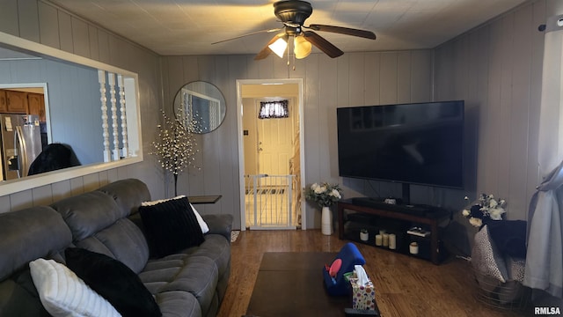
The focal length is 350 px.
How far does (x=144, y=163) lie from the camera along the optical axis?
4.15m

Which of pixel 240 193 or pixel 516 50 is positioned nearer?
pixel 516 50

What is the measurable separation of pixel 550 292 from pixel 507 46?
208cm

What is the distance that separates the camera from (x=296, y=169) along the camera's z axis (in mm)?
5789

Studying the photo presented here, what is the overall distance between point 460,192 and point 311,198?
70.8 inches

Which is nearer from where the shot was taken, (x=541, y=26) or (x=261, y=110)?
(x=541, y=26)

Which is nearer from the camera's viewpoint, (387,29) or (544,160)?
(544,160)

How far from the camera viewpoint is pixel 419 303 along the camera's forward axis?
2.89 meters

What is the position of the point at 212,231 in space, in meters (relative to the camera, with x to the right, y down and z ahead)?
(-0.64, 0.67, 3.23)

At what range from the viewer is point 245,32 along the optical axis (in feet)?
11.9

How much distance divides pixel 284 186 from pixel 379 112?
401 cm

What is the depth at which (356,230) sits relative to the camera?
14.7 ft

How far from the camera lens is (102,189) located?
281 centimetres

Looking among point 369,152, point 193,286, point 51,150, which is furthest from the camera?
point 369,152

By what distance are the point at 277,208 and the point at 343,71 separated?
8.86 feet

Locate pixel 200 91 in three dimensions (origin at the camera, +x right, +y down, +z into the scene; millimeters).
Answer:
(-1103, -912, 4762)

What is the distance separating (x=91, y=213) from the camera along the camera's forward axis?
2.37 metres

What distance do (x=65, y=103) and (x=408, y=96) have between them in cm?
419

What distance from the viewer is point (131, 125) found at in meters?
3.97

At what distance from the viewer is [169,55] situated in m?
4.72

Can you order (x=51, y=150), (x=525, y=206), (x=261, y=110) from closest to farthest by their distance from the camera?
(x=525, y=206) → (x=51, y=150) → (x=261, y=110)

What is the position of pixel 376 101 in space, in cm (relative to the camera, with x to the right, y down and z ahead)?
(129, -77, 475)

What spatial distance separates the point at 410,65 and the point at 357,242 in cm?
242
